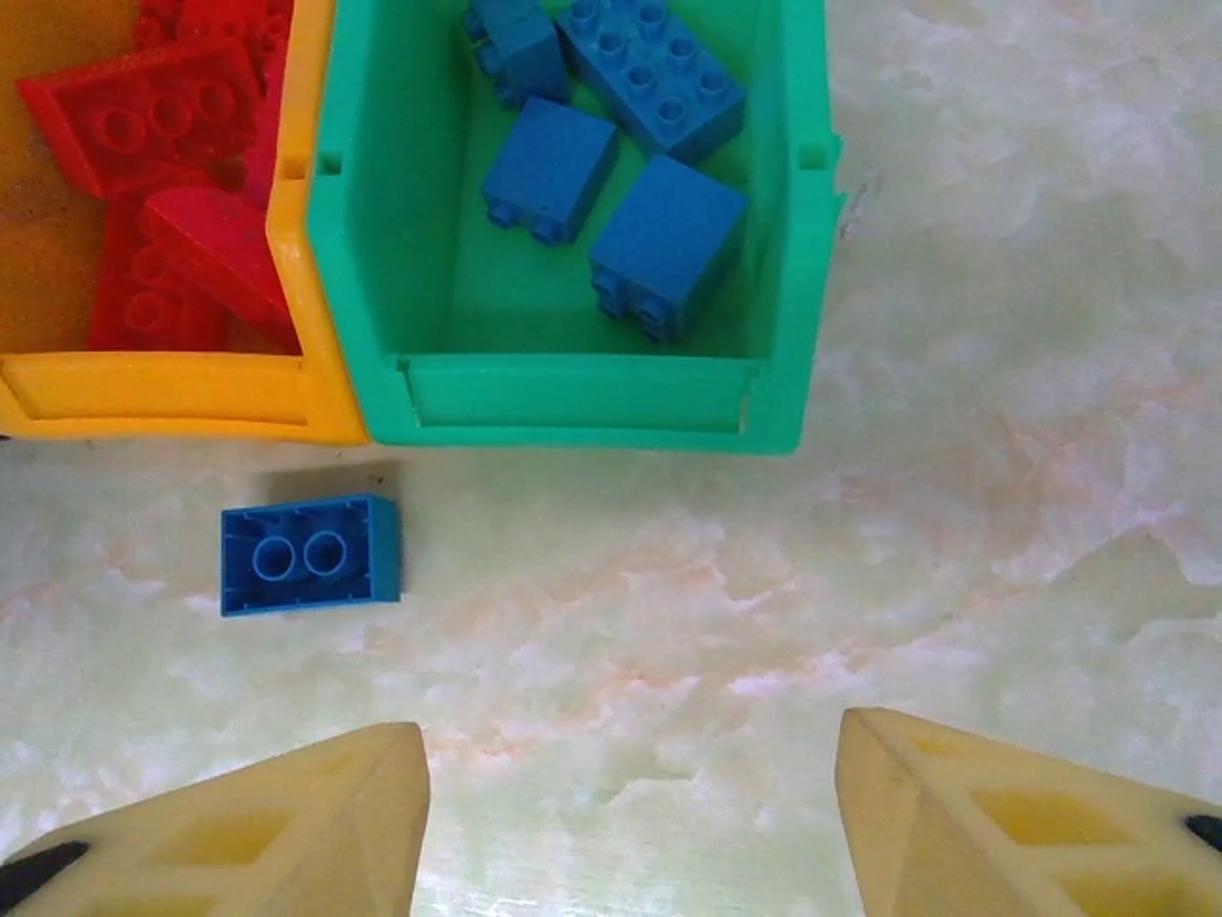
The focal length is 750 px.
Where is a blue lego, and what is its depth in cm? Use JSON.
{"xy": [663, 253], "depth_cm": 21.0}
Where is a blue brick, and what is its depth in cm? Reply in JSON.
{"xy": [319, 553], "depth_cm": 22.2}
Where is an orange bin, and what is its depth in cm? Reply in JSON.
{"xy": [62, 390], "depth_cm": 21.6}
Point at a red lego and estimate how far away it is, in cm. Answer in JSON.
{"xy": [138, 123], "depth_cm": 22.7}
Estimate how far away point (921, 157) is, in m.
0.245
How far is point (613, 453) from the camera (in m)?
0.237
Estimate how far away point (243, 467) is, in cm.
24.9
